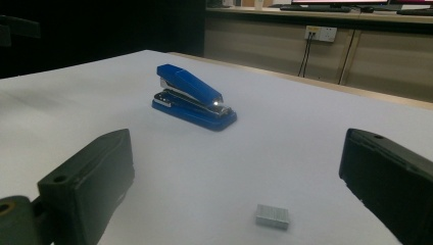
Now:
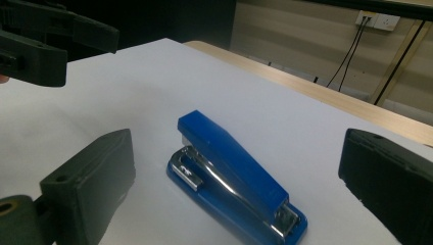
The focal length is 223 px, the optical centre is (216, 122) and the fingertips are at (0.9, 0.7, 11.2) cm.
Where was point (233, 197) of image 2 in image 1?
[192, 104]
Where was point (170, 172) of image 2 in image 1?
[153, 104]
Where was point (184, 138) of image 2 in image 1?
[161, 80]
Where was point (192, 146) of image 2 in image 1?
[167, 86]
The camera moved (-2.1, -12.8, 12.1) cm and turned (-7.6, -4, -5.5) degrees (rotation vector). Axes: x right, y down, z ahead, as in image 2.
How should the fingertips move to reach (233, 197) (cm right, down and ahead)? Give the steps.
Same point in image 1: (192, 104)
Lens distortion: small
Corrected for the turn = (192, 104) rotated by (7.6, 4, 5.5) degrees = (211, 72)
Shift in y = 72 - 197 = -125 px
Pixels from centre = 72 - 122 = -50 px
Depth = (focal length · move down - pixels from centre · move ahead) / shift = (223 · (-12.8) - (-50) · 12.1) / (-125) = (-2854.4 - (-605)) / (-125) = -2249.4 / (-125) = 18.0 cm
Right of the camera = (x - centre x) · depth / focal length = (233 - 216) · 18.0 / 223 = 1.4 cm
Down from the camera = (y - centre y) · depth / focal length = (197 - 122) · 18.0 / 223 = 6.1 cm
From the fingertips = (right, down, depth) - fingertips = (1.4, 6.1, 18.0) - (0.9, 0.7, 11.2) = (0.5, 5.4, 6.8) cm
Would closing now pinch that exact spot? no
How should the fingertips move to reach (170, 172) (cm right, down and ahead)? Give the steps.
Same point in image 1: (153, 104)
Lens distortion: small
Corrected for the turn = (153, 104) rotated by (7.6, 4, 5.5) degrees = (172, 69)
Shift in y = 69 - 172 = -103 px
Pixels from centre = 69 - 122 = -53 px
Depth = (focal length · move down - pixels from centre · move ahead) / shift = (223 · (-12.8) - (-53) · 12.1) / (-103) = (-2854.4 - (-641.3)) / (-103) = -2213.1 / (-103) = 21.5 cm
Right of the camera = (x - centre x) · depth / focal length = (170 - 216) · 21.5 / 223 = -4.4 cm
Down from the camera = (y - centre y) · depth / focal length = (172 - 122) · 21.5 / 223 = 4.8 cm
From the fingertips = (right, down, depth) - fingertips = (-4.4, 4.8, 21.5) - (0.9, 0.7, 11.2) = (-5.3, 4.1, 10.3) cm
Would closing now pinch that exact spot? no
